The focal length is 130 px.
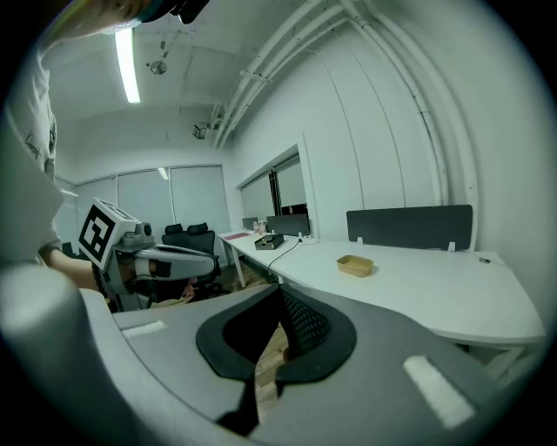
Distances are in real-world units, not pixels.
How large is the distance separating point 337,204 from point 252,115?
7.235ft

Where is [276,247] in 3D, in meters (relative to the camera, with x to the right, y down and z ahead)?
(-0.025, 0.251, 1.159)

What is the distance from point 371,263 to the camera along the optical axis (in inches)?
21.05

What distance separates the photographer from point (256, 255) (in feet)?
3.446

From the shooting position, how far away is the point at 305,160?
1.262 metres

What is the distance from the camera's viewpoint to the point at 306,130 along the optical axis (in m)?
1.197

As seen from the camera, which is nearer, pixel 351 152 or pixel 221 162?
pixel 351 152

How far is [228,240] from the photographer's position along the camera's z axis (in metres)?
1.858

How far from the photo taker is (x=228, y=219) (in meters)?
2.964

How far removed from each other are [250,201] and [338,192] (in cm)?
206.4

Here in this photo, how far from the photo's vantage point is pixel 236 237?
204.5cm

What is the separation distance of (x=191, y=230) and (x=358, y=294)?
215.8cm

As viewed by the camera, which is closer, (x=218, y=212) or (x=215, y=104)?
(x=215, y=104)

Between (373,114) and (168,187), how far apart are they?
11.014 feet

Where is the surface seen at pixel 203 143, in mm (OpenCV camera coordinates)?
(-1807, -1825, 2609)

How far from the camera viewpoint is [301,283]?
0.589 metres

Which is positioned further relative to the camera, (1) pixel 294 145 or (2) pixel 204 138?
(2) pixel 204 138

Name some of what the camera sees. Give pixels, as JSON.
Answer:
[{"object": "container", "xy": [356, 266]}]
